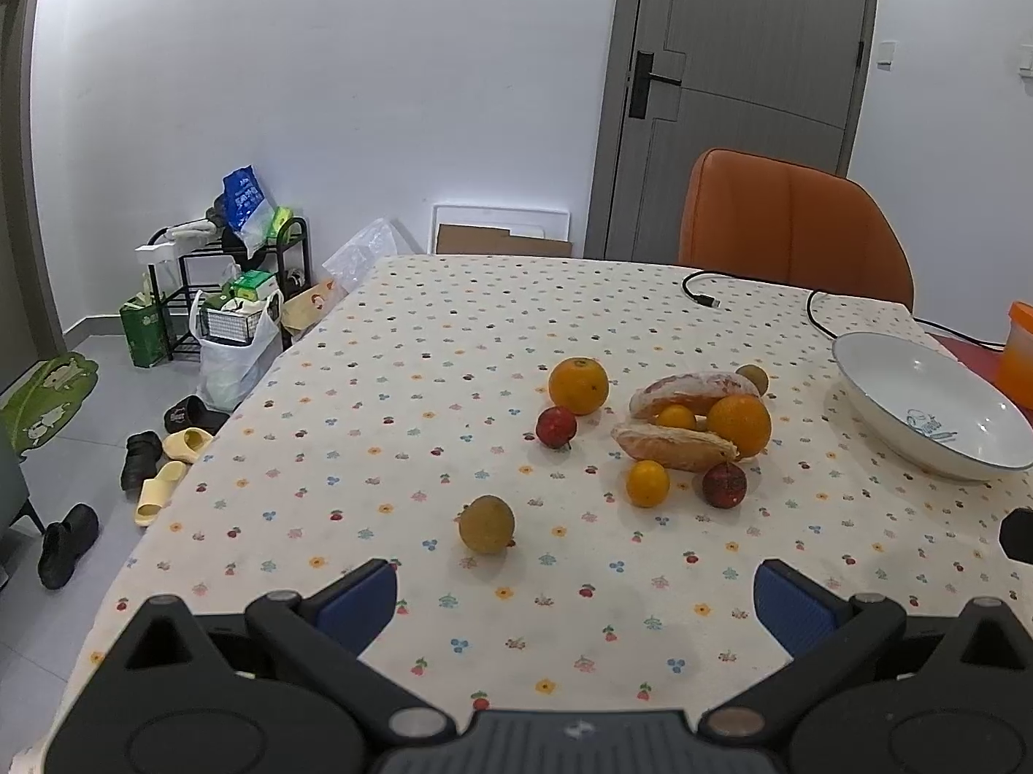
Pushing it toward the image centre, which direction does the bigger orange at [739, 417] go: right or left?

left

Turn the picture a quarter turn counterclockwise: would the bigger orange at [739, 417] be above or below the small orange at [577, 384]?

above

